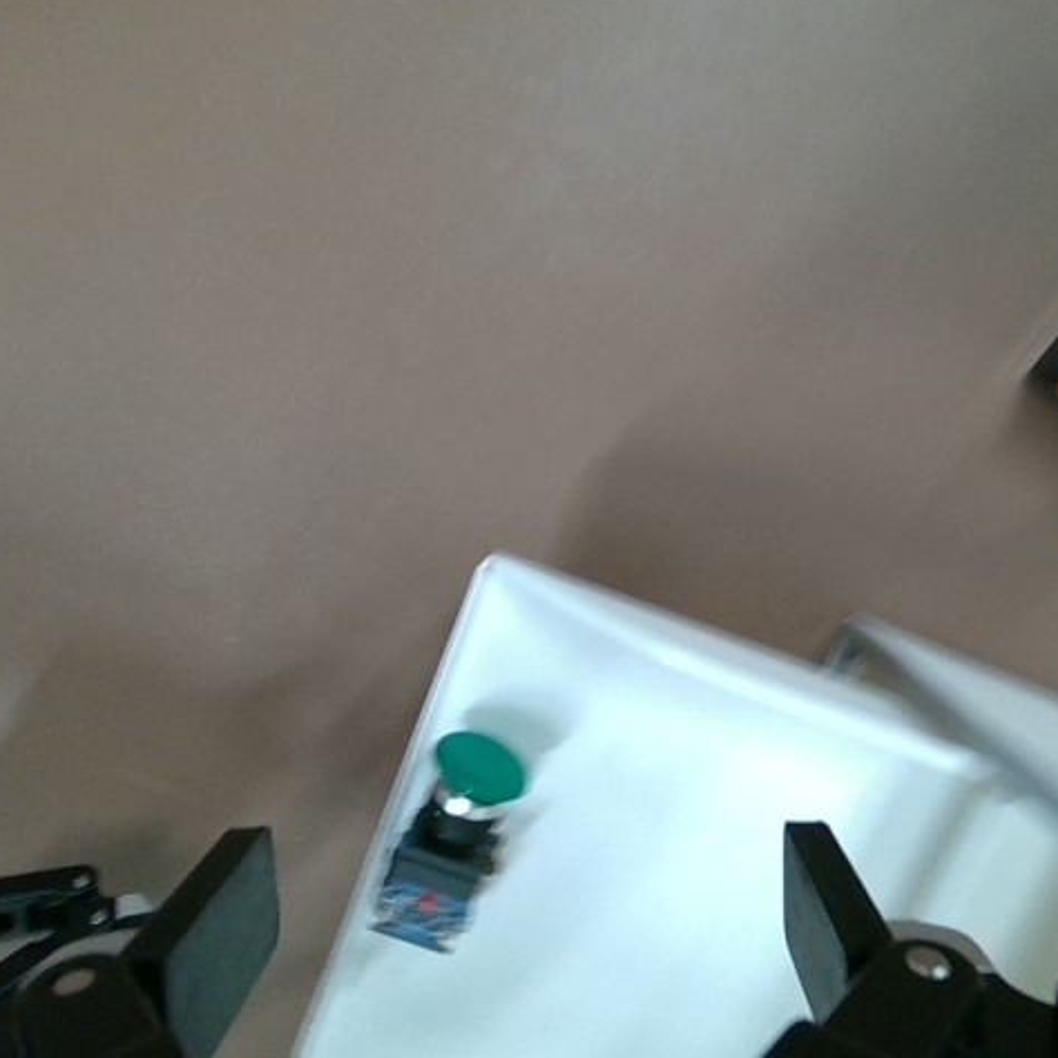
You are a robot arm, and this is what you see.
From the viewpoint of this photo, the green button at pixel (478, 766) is thirty-four centimetres away.
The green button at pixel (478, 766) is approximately three centimetres in width.
